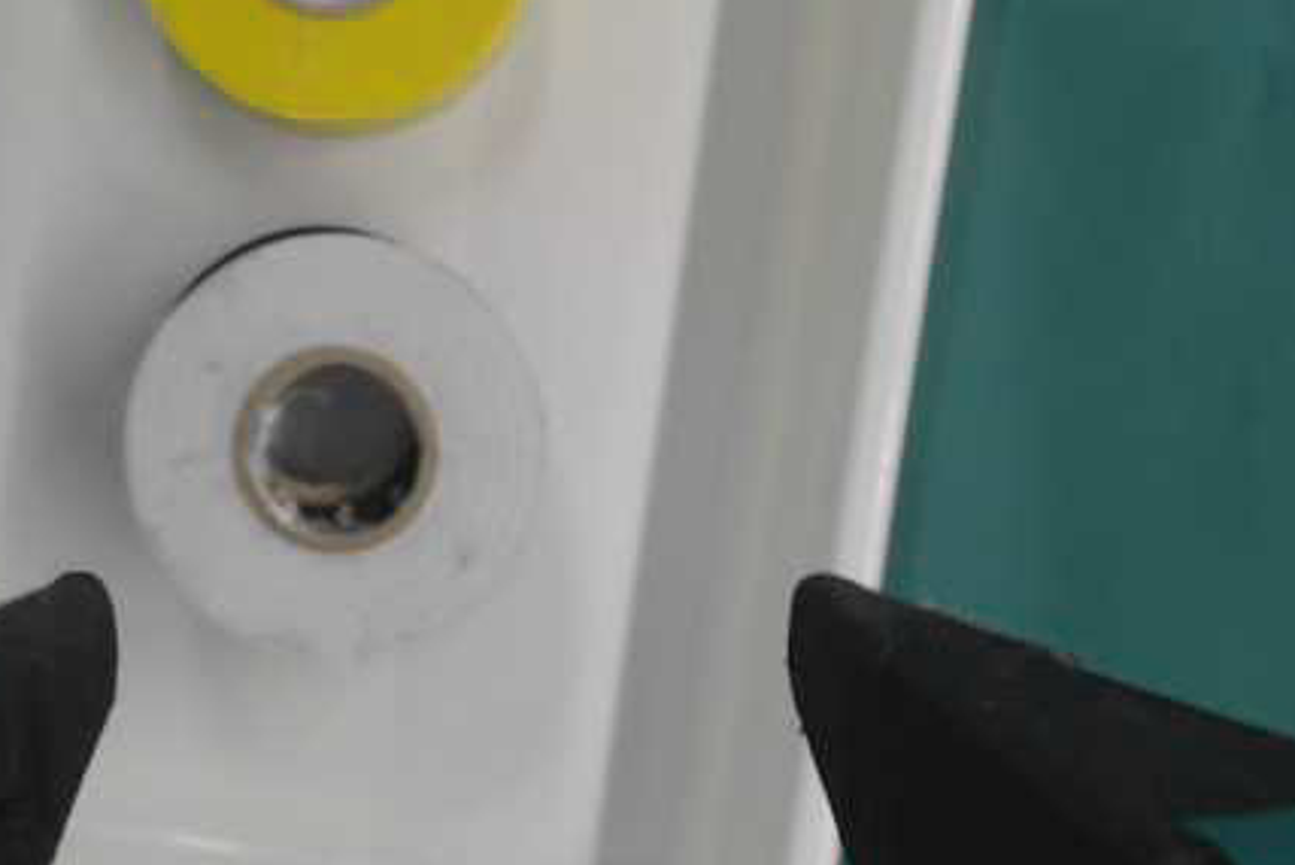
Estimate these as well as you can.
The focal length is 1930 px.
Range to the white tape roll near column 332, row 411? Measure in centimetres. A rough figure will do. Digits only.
36

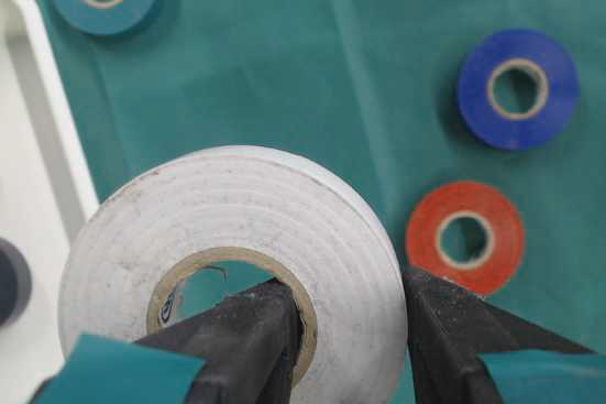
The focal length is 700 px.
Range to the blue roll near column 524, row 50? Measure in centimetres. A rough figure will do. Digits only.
44

